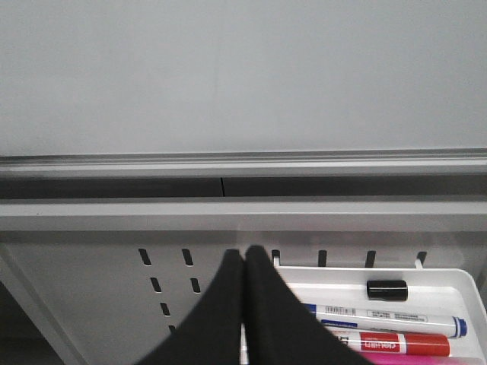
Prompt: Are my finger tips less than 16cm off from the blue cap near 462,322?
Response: No.

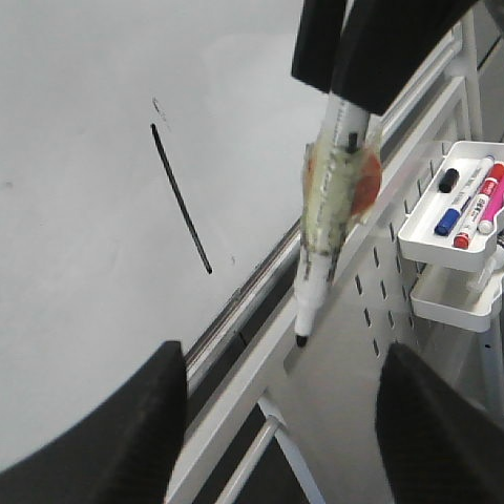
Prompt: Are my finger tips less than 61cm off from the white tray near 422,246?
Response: Yes.

